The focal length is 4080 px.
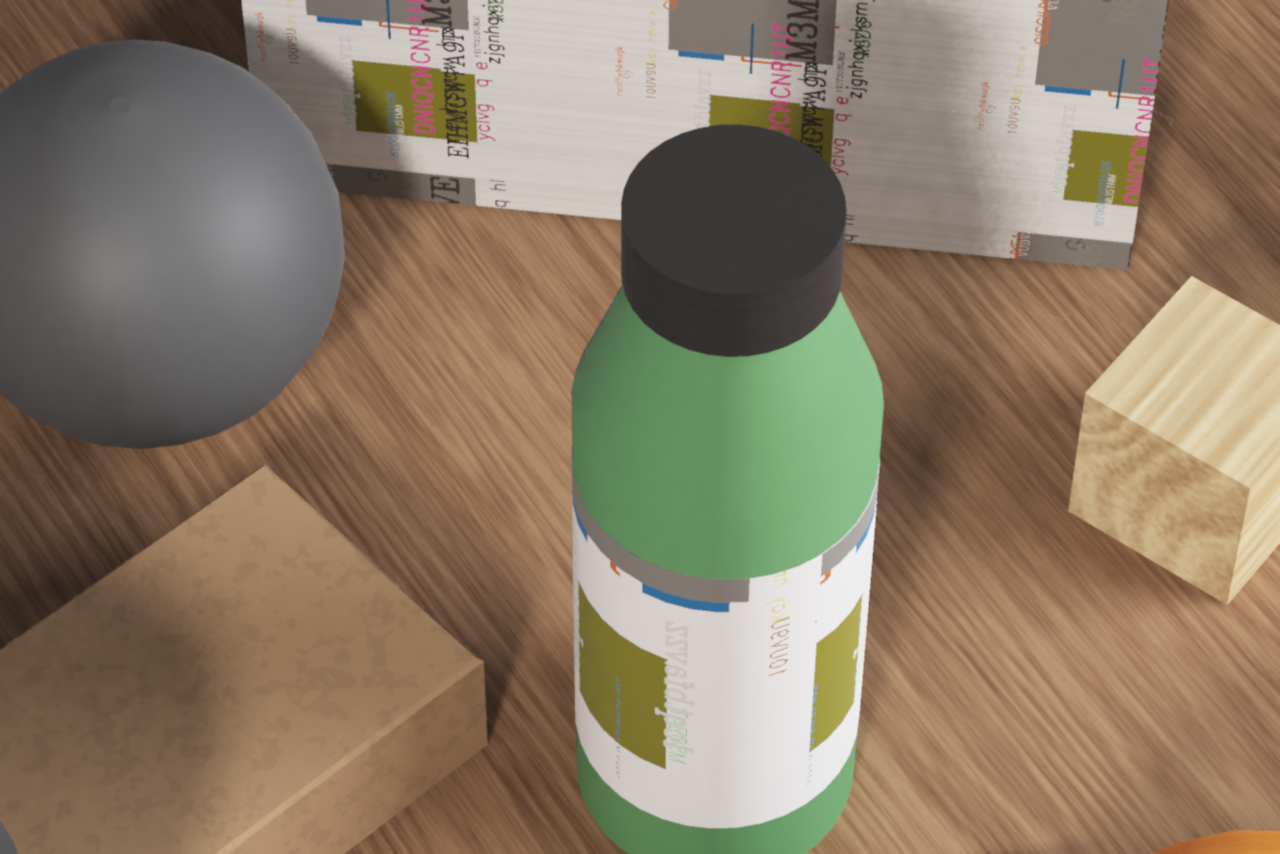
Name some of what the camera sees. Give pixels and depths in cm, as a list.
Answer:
- block (1188, 442): 64.6 cm
- ball (158, 244): 63.5 cm

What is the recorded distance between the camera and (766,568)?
570 mm

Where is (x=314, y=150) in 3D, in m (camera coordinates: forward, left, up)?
(0.662, 0.053, 0.045)

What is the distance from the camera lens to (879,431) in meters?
0.57

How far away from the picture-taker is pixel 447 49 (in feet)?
2.25

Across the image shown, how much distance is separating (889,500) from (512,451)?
6.4 cm

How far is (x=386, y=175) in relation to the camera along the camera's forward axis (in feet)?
2.34

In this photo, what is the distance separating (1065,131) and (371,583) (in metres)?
0.14

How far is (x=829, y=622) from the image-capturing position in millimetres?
589

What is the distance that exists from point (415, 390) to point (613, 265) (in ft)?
0.14

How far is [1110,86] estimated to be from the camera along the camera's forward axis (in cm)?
67.3

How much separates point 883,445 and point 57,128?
148 mm

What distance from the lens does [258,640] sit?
63.0 centimetres

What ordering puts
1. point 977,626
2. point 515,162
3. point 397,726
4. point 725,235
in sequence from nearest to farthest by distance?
point 725,235 → point 397,726 → point 977,626 → point 515,162

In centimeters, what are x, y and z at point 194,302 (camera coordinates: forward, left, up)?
(63.9, 7.0, 1.9)

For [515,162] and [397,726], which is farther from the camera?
[515,162]

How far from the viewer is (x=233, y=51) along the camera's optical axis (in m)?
0.74

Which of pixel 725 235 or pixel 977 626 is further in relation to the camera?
pixel 977 626
